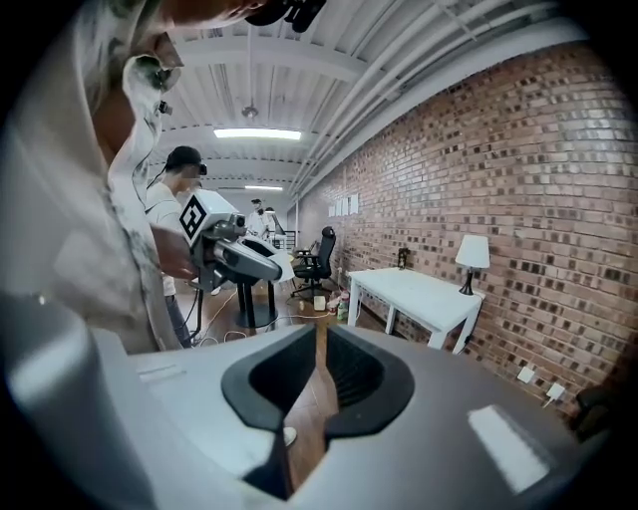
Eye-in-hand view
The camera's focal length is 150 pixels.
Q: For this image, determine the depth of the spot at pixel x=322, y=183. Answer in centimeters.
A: 349.2
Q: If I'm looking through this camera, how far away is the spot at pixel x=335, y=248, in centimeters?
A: 284.4
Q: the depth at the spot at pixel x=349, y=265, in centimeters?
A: 235.0
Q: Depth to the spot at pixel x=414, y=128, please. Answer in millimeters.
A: 1063
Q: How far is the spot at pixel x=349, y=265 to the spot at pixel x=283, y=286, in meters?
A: 1.247
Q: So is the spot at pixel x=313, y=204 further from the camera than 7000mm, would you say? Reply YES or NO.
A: NO
